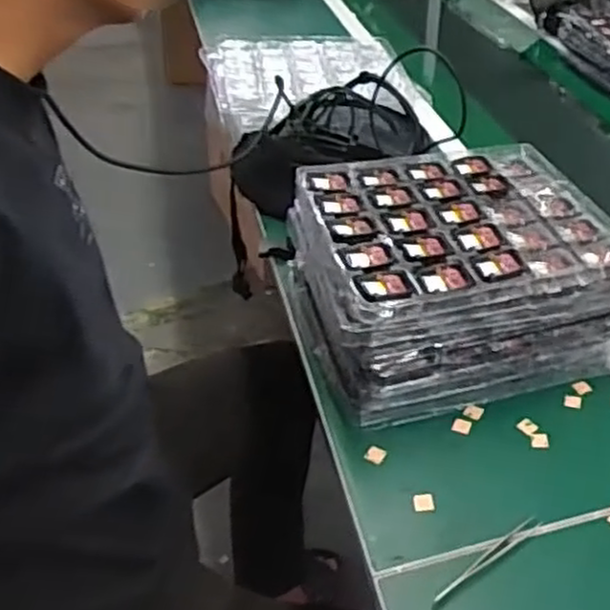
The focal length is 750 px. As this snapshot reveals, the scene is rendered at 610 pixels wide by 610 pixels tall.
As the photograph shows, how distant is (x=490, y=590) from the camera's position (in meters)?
0.55

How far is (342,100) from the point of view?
1052mm

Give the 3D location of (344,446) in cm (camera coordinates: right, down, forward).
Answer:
(3.9, 12.3, 66.0)

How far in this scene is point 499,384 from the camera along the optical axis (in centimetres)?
69.0

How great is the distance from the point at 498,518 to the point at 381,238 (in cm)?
27.7

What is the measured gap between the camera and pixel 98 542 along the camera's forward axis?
711 mm

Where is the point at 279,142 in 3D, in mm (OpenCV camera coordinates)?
(-26, -215, 1011)

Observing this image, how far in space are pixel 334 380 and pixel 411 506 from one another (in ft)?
0.50

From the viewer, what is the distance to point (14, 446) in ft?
1.83

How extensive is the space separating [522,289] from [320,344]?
217mm

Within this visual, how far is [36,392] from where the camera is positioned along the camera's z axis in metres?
0.55

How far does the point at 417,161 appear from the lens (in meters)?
0.84

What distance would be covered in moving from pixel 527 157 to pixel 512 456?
379 millimetres

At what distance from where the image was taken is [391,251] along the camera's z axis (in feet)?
2.27

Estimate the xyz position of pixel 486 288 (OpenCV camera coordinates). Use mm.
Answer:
(163, -15, 650)

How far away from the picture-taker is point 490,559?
56.1 centimetres

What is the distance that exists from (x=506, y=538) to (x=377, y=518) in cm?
10.5

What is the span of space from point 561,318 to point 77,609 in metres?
0.51
